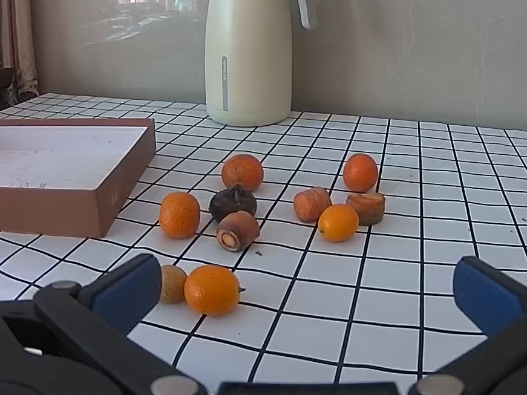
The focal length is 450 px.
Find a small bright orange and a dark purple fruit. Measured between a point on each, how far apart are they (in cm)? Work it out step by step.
Small bright orange: at (338, 223), depth ≈ 37.1 cm
Dark purple fruit: at (237, 199), depth ≈ 39.6 cm
Gap across the image ≈ 8.9 cm
Depth gap = 39.6 − 37.1 = 2.5 cm
Total distance = √(gap across the image² + depth gap²) = √(8.9² + 2.5²) = 9.2 cm
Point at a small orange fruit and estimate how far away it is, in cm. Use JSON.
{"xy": [210, 286], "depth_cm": 27.5}
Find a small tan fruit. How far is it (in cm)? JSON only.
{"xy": [173, 277], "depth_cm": 29.0}
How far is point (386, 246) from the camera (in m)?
0.37
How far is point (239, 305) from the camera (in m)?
0.29
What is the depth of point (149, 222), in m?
0.40
